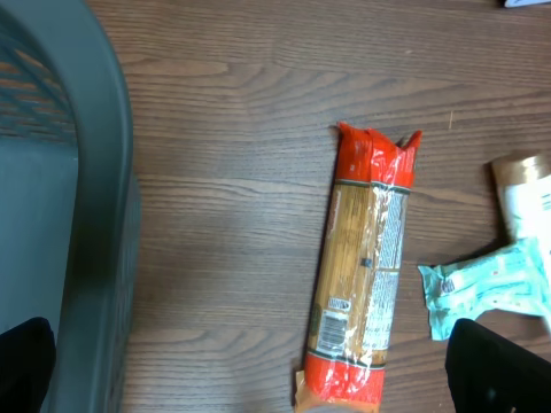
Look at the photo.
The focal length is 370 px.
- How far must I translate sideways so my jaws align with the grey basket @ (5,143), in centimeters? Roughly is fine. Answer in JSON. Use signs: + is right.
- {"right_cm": -23}
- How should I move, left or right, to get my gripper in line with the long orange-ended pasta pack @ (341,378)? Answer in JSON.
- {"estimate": "right"}
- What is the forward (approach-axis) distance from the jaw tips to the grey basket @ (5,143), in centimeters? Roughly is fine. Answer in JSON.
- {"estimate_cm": 28}
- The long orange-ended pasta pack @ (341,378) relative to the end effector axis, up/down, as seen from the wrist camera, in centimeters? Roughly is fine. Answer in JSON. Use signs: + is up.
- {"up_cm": -25}
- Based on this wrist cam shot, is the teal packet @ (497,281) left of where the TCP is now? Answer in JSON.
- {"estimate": false}
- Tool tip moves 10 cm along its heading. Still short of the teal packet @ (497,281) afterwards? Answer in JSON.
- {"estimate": true}
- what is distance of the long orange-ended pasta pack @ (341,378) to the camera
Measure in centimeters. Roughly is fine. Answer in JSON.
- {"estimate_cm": 38}
